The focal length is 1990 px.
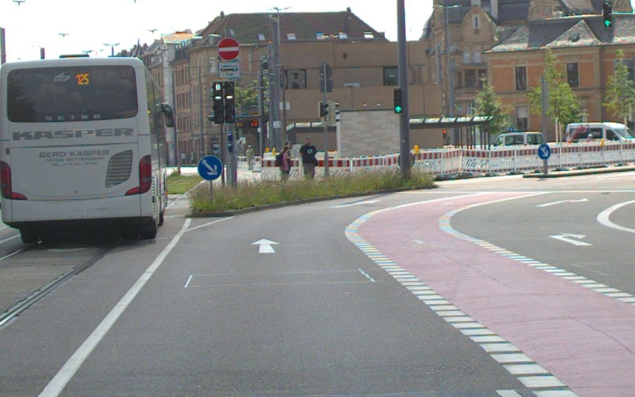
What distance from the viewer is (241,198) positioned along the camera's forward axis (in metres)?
47.4

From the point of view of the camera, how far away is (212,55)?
5166cm

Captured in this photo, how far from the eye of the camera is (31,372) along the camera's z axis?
46.5 ft

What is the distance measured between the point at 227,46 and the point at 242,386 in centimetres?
3898

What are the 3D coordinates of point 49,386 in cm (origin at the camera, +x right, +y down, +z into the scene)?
(-177, 123, 1327)

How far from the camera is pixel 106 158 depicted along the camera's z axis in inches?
1316

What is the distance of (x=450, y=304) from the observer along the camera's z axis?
63.3 feet

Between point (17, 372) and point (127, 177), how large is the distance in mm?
19386

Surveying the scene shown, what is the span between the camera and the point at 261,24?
2033 inches

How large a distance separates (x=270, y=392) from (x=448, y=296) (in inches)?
299

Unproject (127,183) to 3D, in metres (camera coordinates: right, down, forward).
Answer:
(-3.18, -0.26, 33.49)

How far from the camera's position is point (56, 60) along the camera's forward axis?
33517mm

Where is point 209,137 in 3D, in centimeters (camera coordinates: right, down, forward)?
(-256, -144, 4731)

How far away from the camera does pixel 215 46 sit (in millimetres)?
51384

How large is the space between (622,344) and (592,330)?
1172 millimetres

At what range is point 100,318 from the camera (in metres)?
18.7

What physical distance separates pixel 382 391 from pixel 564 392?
1.14 metres

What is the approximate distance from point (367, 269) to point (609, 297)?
6479 mm

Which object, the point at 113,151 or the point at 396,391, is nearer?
the point at 396,391
